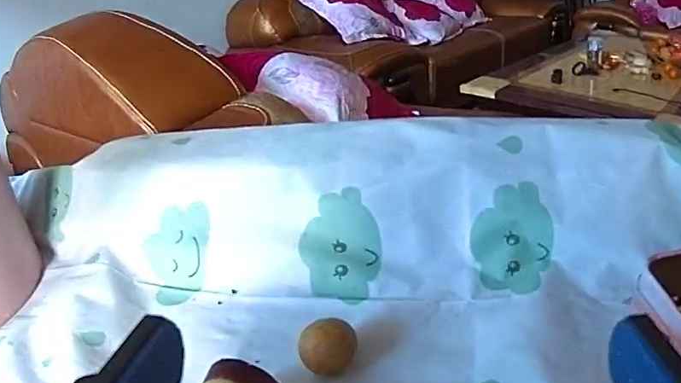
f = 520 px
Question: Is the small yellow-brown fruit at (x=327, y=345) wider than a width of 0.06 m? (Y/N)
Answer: N

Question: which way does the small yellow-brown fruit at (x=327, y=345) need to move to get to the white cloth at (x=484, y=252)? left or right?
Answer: Right

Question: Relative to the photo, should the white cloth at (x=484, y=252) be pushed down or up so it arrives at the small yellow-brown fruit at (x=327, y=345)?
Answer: Down

